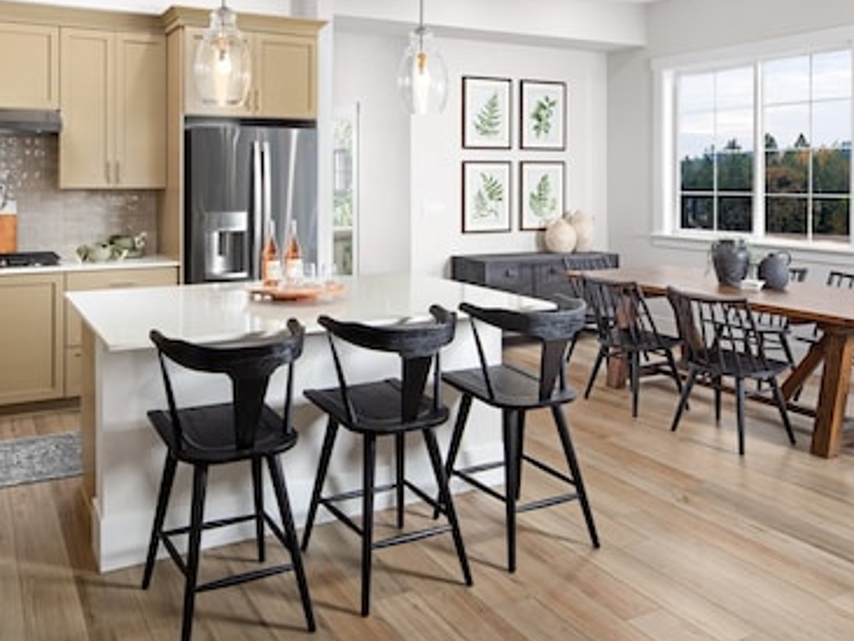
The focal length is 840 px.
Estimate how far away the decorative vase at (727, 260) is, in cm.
504.7
